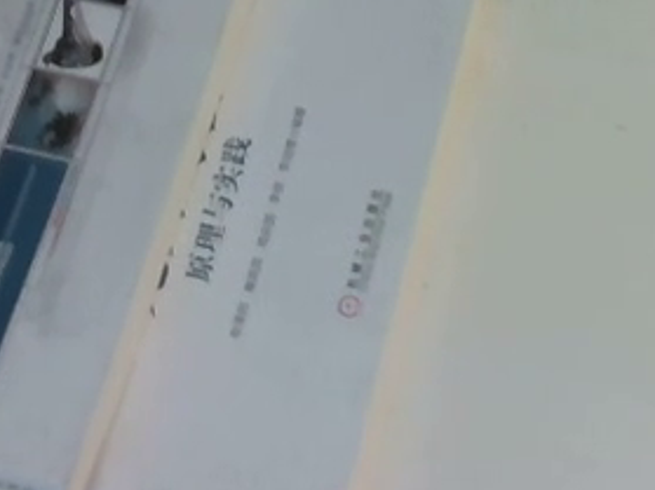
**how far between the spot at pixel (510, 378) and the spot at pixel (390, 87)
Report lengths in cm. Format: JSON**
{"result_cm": 9.7}

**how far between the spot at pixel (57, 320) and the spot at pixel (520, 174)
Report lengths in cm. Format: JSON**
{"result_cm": 14.4}

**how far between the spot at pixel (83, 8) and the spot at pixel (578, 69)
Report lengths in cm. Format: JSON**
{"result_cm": 15.6}

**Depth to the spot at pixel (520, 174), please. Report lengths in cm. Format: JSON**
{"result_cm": 43.5}

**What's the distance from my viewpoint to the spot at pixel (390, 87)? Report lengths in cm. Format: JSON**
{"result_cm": 43.9}

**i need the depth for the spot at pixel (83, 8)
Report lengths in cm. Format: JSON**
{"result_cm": 44.7}

